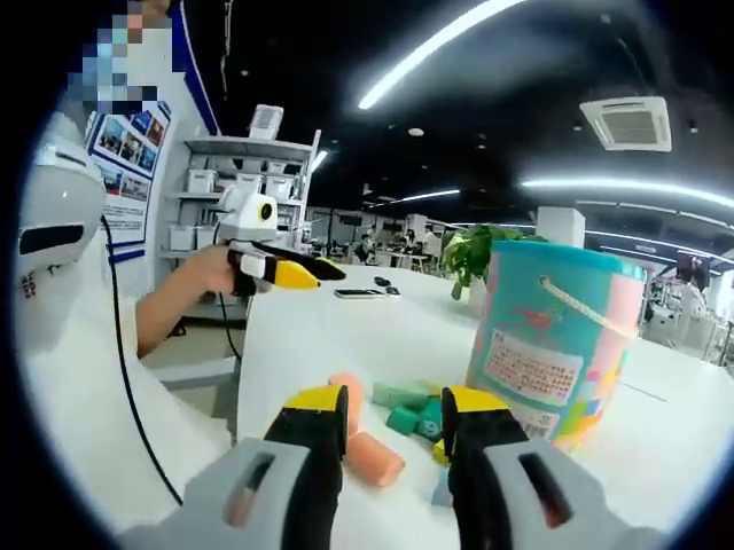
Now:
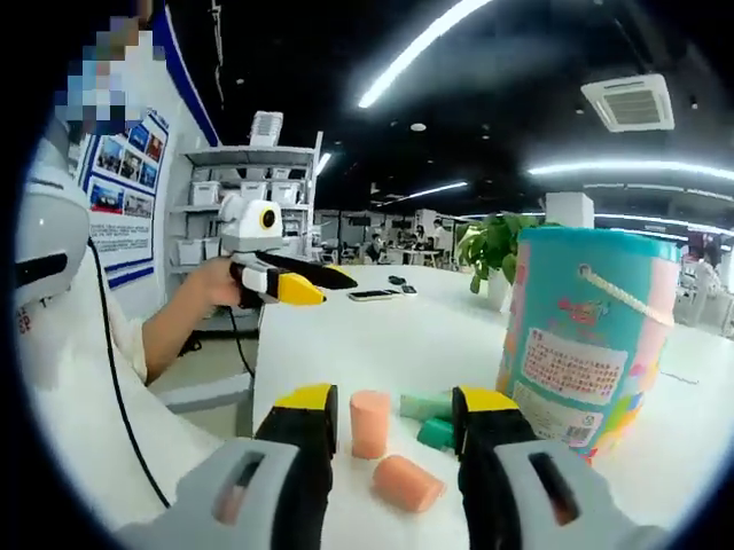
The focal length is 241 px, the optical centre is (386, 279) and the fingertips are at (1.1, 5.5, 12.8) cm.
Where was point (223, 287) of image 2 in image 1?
[218, 272]
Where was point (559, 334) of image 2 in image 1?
[518, 336]
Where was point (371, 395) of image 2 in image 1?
[348, 383]
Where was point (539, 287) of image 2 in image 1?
[504, 293]
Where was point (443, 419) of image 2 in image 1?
[410, 408]
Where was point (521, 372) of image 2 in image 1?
[484, 371]
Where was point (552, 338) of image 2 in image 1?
[511, 340]
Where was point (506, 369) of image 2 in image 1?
[473, 368]
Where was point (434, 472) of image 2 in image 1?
[395, 450]
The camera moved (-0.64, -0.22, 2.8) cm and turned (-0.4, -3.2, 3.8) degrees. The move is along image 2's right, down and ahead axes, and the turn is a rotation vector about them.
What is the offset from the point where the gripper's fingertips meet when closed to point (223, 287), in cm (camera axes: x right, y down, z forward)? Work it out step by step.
Same point in image 1: (218, 272)
Lens distortion: too large to triangulate
Depth ≈ 25.1 cm
Right of the camera ≈ -20.4 cm
Down from the camera ≈ 0.9 cm
Offset = (right, down, depth) - fingertips = (-20.4, 0.9, 25.1) - (1.1, 5.5, 12.8) = (-21.5, -4.6, 12.3) cm
Would the fingertips close on that exact spot? no
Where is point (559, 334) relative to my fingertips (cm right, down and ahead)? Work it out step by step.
Same point in image 1: (518, 336)
Lens distortion: too large to triangulate
Depth ≈ 15.1 cm
Right of the camera ≈ 13.6 cm
Down from the camera ≈ 4.3 cm
Offset = (right, down, depth) - fingertips = (13.6, 4.3, 15.1) - (1.1, 5.5, 12.8) = (12.5, -1.2, 2.3) cm
Would the fingertips close on that exact spot? no
